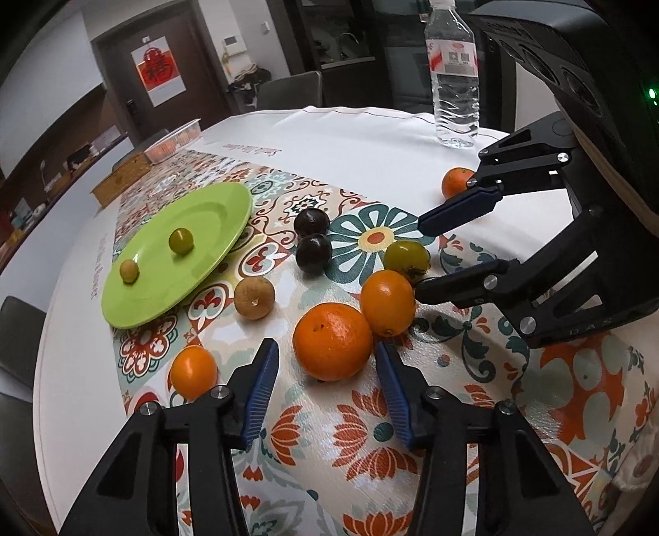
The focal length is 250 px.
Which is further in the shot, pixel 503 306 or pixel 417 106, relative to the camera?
pixel 417 106

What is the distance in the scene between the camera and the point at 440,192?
0.22m

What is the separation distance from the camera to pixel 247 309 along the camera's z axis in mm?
155

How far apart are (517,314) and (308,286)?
13.3cm

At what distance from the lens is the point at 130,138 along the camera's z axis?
47.58 inches

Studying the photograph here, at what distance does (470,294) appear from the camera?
0.349 ft

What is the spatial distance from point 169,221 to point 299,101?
0.58m

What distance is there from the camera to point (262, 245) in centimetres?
22.0

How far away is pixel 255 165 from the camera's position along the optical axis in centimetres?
36.3

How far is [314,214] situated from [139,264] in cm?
23.8

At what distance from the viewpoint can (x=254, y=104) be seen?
167.7 cm

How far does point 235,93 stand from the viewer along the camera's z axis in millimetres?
1687

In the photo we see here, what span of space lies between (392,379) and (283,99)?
0.87m

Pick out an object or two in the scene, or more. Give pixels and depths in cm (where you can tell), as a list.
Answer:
- large orange (332, 340): 11.2 cm
- clear plastic container (175, 140)
- wooden box (120, 182): 66.9 cm
- water bottle (455, 74)

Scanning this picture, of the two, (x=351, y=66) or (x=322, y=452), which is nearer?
(x=322, y=452)

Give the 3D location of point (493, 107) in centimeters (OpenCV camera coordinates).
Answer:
(74.3, -76.8, 74.7)

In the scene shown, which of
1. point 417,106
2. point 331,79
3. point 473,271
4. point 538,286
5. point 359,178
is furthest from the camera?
point 331,79

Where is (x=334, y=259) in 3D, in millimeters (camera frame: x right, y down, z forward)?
(6, -15, 187)
